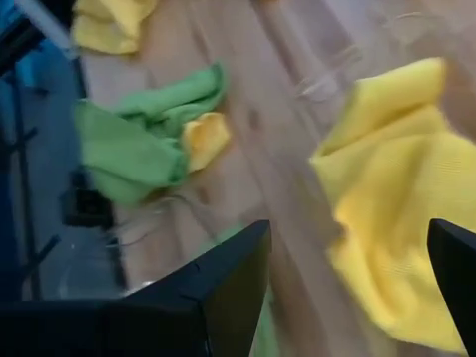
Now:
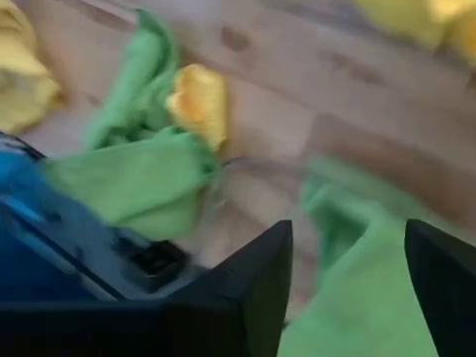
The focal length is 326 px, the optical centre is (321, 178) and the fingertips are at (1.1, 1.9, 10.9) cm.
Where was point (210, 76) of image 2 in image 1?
[224, 128]
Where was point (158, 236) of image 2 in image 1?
[105, 193]
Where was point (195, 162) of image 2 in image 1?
[170, 170]
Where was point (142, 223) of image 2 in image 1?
[103, 178]
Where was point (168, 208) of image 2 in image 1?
[127, 183]
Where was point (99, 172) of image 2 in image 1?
[109, 130]
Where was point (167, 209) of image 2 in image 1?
[126, 183]
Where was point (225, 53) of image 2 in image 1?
[244, 122]
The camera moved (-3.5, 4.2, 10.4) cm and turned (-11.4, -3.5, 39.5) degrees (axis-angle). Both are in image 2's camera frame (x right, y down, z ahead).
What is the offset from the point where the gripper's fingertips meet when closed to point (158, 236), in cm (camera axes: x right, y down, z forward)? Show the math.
Same point in image 1: (105, 193)
Lens distortion: small, but the point shifts too little to triangulate reliably
Depth by eye ≈ 31.0 cm
Right of the camera ≈ -15.7 cm
Down from the camera ≈ 5.6 cm
Offset = (right, down, depth) - fingertips = (-15.7, 5.6, 31.0) - (1.1, 1.9, 10.9) = (-16.8, 3.7, 20.1) cm
Between the fingers? no
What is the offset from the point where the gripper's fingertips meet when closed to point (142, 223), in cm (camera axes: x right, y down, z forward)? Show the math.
Same point in image 1: (103, 178)
Lens distortion: small, but the point shifts too little to triangulate reliably
Depth by eye ≈ 29.7 cm
Right of the camera ≈ -16.6 cm
Down from the camera ≈ 4.2 cm
Offset = (right, down, depth) - fingertips = (-16.6, 4.2, 29.7) - (1.1, 1.9, 10.9) = (-17.7, 2.3, 18.8) cm
Between the fingers? no
